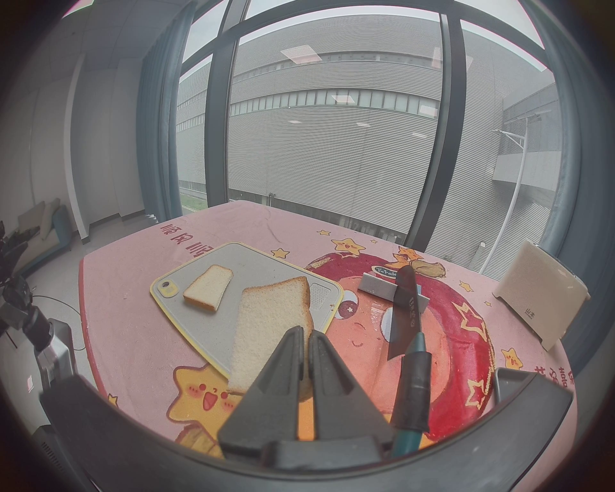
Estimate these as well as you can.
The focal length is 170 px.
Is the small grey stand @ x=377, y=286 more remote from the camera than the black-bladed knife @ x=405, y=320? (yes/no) yes
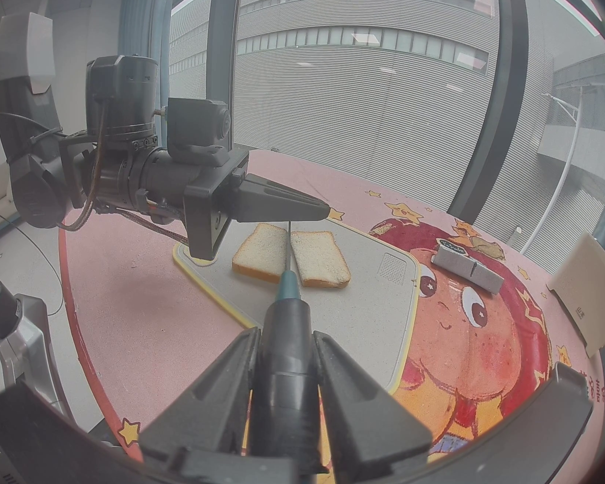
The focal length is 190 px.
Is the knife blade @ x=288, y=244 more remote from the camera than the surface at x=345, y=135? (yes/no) no
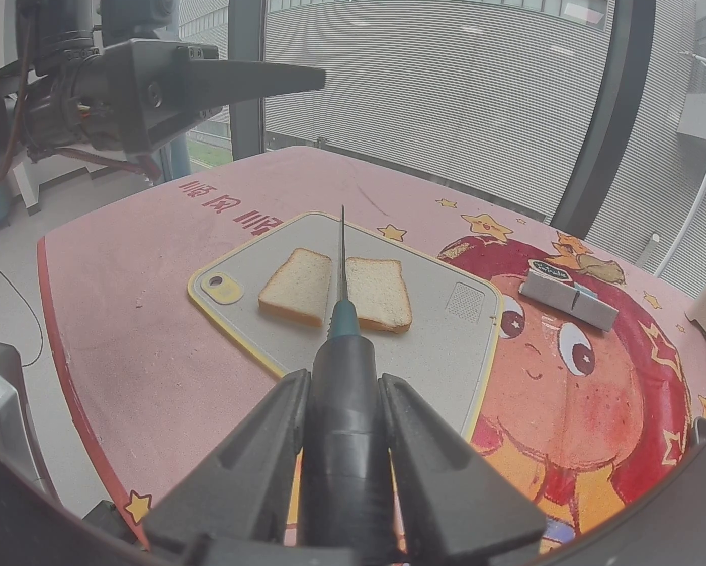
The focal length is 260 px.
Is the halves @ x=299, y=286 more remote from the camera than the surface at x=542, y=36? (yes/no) no
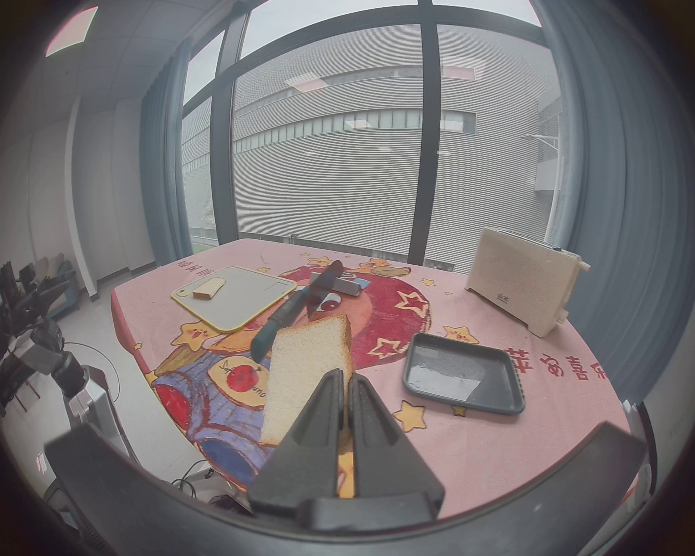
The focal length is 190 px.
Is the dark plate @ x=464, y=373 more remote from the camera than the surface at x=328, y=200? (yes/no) no
